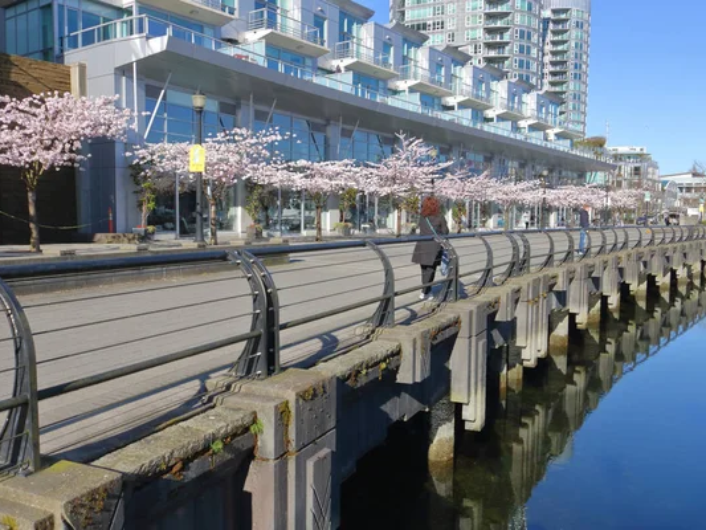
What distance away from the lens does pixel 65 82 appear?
27.6 metres

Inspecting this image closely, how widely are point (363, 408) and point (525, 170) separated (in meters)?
65.8

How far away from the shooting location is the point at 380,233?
43289 mm

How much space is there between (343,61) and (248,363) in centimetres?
4323

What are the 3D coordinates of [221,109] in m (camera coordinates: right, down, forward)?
(-6.59, -7.83, 33.10)

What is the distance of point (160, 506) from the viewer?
3.89m

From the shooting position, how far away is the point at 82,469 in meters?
3.26

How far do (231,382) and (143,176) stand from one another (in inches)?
973

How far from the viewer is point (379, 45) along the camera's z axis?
5085cm

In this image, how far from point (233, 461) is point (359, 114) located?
3694 centimetres

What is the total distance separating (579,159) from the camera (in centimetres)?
7070

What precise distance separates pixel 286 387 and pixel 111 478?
1.70m

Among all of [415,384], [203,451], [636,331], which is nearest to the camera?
[203,451]

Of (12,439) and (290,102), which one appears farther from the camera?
(290,102)

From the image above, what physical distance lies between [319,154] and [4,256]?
2448 cm

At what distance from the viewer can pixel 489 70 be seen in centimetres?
7072

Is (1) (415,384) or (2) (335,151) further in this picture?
(2) (335,151)

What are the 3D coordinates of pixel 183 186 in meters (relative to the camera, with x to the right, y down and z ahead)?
(-7.76, -3.61, 30.15)

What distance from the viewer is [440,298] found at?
30.4ft

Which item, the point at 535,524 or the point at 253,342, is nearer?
the point at 253,342

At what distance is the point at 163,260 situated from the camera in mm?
4179

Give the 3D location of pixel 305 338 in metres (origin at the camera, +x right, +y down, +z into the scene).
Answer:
(-0.54, 0.83, 7.41)

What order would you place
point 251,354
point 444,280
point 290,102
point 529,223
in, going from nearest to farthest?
point 251,354 → point 444,280 → point 290,102 → point 529,223
